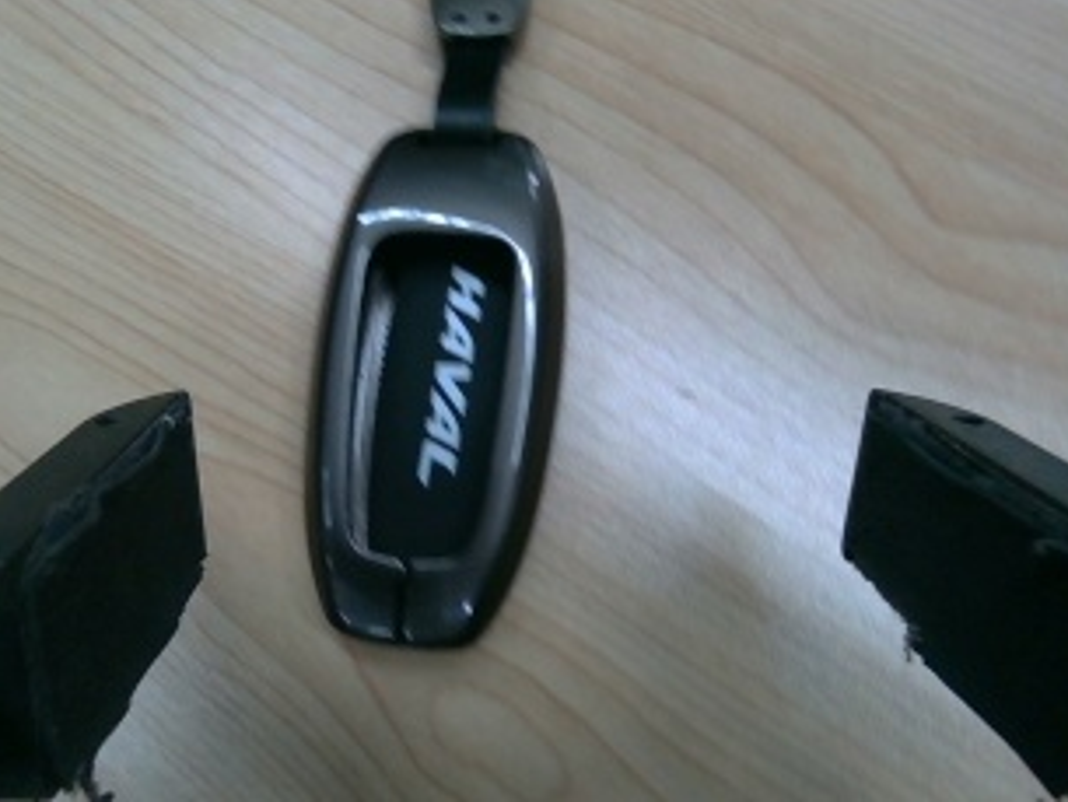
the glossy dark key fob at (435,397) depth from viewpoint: 13 cm
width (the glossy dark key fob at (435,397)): 4 cm
